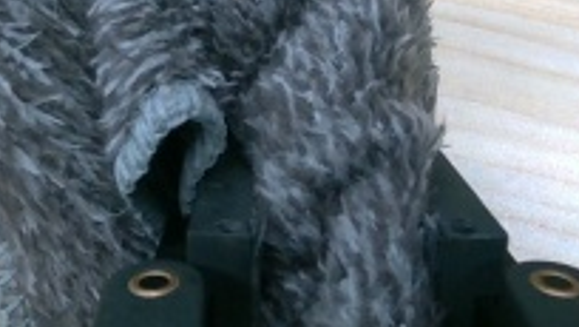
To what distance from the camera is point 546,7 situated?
0.205 meters

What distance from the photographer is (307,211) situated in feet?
0.249

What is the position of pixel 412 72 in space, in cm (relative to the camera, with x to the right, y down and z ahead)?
(1.7, -1.3, 8.7)

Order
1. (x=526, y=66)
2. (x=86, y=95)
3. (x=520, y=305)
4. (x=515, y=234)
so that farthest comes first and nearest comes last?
(x=526, y=66), (x=515, y=234), (x=86, y=95), (x=520, y=305)

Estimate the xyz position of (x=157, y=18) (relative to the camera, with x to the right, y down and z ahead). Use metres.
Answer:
(-0.019, -0.021, 0.086)

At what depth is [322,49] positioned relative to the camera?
81 millimetres

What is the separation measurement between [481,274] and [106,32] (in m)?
0.059

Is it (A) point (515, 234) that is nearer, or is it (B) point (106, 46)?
(B) point (106, 46)

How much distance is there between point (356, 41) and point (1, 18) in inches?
1.99

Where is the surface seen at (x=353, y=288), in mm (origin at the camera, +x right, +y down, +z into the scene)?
(7, 14, 72)

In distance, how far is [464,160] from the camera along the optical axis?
183 millimetres

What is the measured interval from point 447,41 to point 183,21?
0.443 ft

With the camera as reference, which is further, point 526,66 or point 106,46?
point 526,66

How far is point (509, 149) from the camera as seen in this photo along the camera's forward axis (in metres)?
0.183

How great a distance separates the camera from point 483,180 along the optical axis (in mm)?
180

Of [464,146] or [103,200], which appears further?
[464,146]

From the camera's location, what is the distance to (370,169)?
0.252 ft

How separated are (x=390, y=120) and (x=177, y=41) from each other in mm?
31

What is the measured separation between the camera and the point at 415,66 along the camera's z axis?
0.087 metres

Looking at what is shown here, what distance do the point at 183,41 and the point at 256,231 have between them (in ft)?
0.096

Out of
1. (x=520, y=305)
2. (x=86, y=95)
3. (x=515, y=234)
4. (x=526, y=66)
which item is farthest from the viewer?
(x=526, y=66)

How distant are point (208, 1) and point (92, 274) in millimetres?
42

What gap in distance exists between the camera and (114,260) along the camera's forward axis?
0.284 feet
